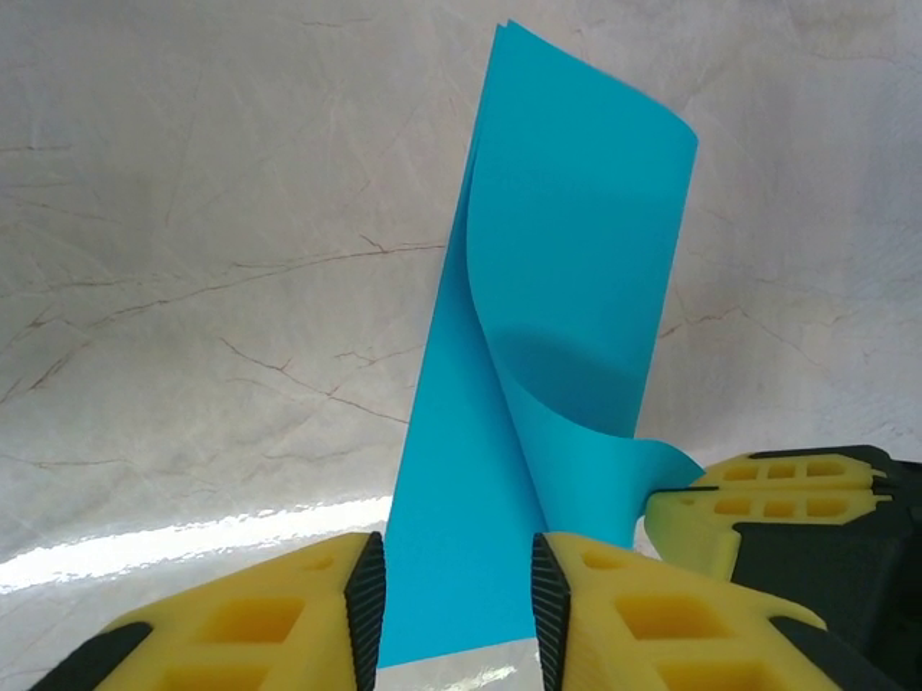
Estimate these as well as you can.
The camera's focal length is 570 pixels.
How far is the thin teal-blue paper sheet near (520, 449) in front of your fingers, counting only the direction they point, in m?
0.084 m
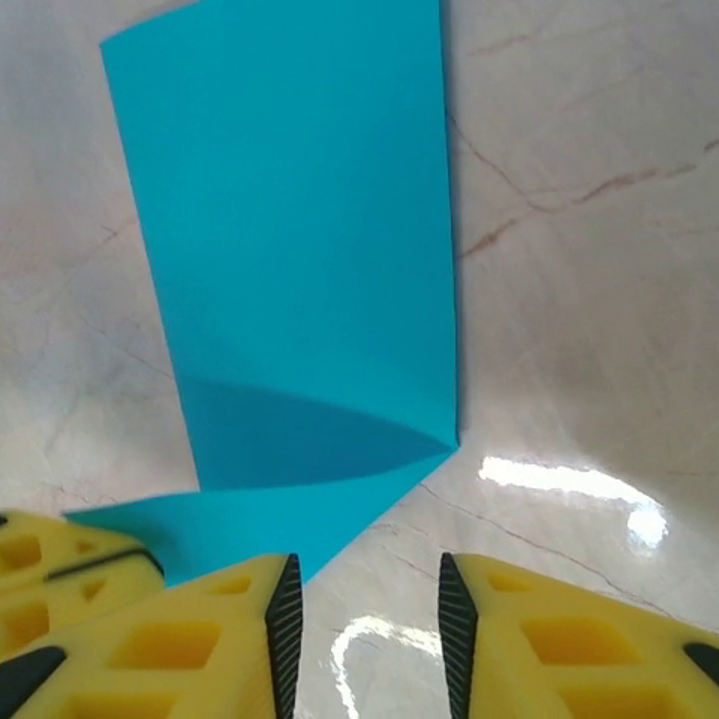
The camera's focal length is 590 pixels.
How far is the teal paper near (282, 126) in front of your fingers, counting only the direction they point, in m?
0.069 m
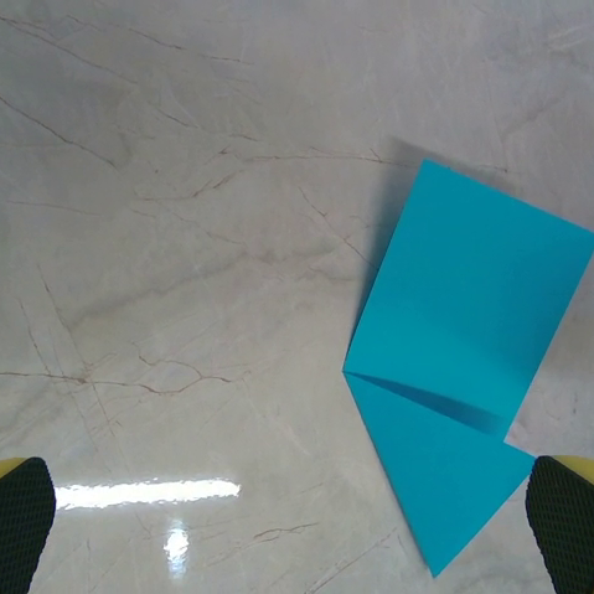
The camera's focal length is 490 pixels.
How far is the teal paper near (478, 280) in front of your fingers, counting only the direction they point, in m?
0.131 m
